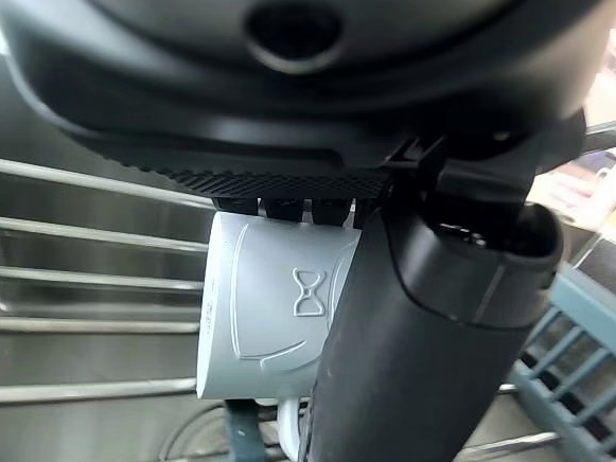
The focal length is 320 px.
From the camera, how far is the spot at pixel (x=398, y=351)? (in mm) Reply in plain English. From the lens, the spot at pixel (x=398, y=351) is about 62 mm away.
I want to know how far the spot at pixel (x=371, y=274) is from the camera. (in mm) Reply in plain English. From the viewpoint of this photo, the spot at pixel (x=371, y=274) is 66 mm away.
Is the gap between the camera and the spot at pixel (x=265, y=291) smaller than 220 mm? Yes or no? Yes
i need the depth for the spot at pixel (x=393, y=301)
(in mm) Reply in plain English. From the viewpoint of this photo, the spot at pixel (x=393, y=301) is 60 mm away.
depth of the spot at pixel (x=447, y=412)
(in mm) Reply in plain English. Along the camera's viewing axis, the spot at pixel (x=447, y=412) is 65 mm out.
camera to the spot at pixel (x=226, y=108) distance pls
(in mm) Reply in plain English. The estimated depth of the spot at pixel (x=226, y=108) from the camera is 53 mm.
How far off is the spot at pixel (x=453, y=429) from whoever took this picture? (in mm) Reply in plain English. The distance from the camera to the spot at pixel (x=453, y=429) is 66 mm.
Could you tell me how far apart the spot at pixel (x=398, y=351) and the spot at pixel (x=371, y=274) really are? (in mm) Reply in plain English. The vector from the spot at pixel (x=398, y=351) to the spot at pixel (x=371, y=274) has a length of 16 mm.
